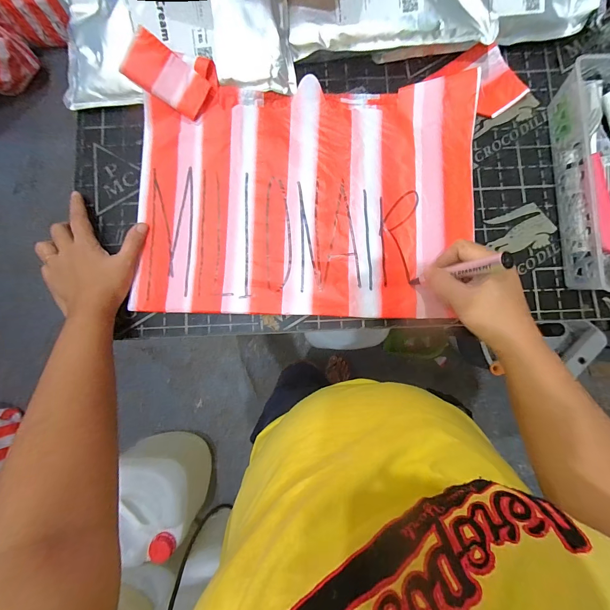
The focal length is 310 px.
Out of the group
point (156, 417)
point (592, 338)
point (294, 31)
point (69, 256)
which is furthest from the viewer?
point (156, 417)

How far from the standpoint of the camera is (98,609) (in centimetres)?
21.0

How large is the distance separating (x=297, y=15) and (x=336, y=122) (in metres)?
0.140

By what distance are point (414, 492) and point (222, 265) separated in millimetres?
307

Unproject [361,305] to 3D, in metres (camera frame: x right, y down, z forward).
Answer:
(0.068, 0.001, 0.370)

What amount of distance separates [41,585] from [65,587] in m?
0.017

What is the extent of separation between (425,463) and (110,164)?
499 millimetres

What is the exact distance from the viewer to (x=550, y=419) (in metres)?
0.268

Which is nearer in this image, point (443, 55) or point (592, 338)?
point (443, 55)

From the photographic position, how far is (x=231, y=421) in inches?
48.31

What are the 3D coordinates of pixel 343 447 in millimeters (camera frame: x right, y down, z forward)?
(32, 118, 255)

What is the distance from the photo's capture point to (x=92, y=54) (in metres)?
0.398

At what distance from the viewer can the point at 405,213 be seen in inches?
15.38

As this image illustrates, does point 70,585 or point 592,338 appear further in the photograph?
point 592,338

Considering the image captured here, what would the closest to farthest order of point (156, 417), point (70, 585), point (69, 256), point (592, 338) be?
point (70, 585), point (69, 256), point (592, 338), point (156, 417)

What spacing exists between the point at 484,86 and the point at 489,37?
0.174 feet

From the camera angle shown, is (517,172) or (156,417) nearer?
(517,172)

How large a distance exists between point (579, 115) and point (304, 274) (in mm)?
363

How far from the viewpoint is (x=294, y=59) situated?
0.407 m

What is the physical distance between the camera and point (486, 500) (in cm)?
19.5

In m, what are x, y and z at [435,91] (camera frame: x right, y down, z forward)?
(0.166, -0.274, 0.393)

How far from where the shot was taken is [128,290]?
36.9cm

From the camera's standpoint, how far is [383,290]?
0.376 metres
